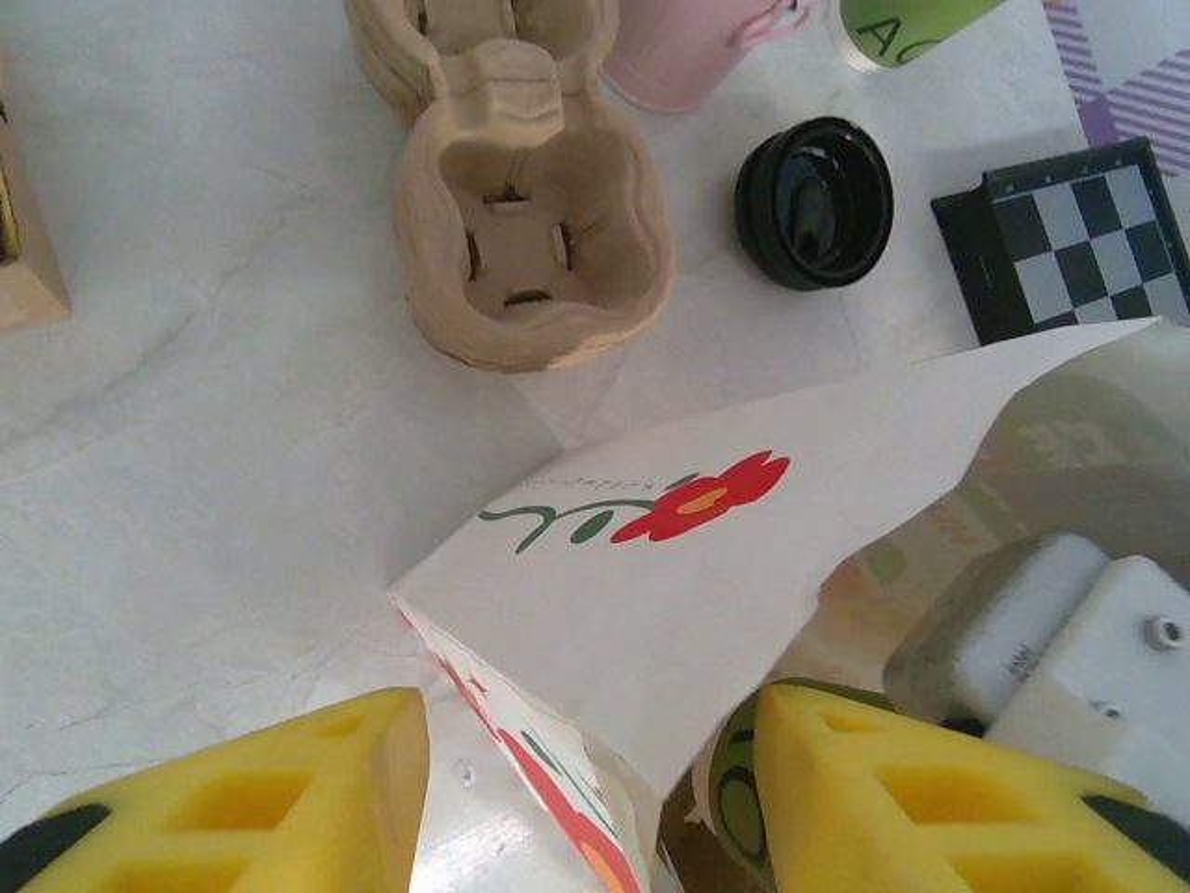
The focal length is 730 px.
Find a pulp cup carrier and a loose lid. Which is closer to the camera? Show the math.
Pulp cup carrier: pixel (530, 224), depth ≈ 32.5 cm
Loose lid: pixel (813, 203), depth ≈ 41.1 cm
Depths: 32.5 < 41.1
Closer to the camera: pulp cup carrier
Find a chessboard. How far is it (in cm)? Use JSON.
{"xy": [1070, 231], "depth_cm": 47.5}
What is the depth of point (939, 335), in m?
0.474
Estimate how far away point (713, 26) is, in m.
0.345
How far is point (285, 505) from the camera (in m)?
0.313
